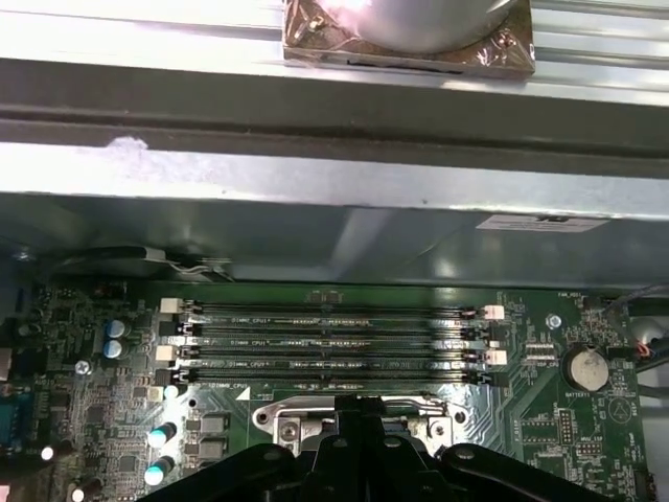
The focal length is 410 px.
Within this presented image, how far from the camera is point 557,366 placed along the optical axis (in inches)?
8.33

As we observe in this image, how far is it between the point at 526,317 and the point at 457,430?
68 millimetres

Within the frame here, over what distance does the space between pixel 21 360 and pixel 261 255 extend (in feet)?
0.37

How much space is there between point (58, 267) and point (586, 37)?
332mm

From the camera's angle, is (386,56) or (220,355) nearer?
(220,355)

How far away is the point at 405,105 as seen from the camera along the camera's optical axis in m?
0.06

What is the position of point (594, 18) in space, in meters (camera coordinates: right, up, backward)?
(0.176, 0.161, -0.277)

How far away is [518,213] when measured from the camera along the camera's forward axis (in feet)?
0.21

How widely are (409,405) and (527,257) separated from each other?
0.305ft

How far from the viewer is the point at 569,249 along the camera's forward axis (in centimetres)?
13.6

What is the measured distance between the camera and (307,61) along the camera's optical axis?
0.25m

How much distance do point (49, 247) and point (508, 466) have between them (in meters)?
0.16

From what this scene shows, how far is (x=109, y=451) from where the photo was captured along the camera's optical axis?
18.6 centimetres

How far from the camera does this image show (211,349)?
195 millimetres

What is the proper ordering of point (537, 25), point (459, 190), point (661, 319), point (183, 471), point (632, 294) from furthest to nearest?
point (537, 25) > point (661, 319) > point (632, 294) > point (183, 471) > point (459, 190)

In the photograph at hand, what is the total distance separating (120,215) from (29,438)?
136 millimetres

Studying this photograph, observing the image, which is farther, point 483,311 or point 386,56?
point 386,56

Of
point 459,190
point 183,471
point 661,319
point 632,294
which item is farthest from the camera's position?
point 661,319

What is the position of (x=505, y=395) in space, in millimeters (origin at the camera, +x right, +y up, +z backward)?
(86, -70, -206)

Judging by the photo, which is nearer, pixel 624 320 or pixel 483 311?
pixel 483 311

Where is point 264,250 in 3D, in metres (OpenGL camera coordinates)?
(-0.026, 0.002, -0.154)

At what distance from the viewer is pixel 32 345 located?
18.8 cm

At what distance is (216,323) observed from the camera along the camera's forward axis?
198 millimetres
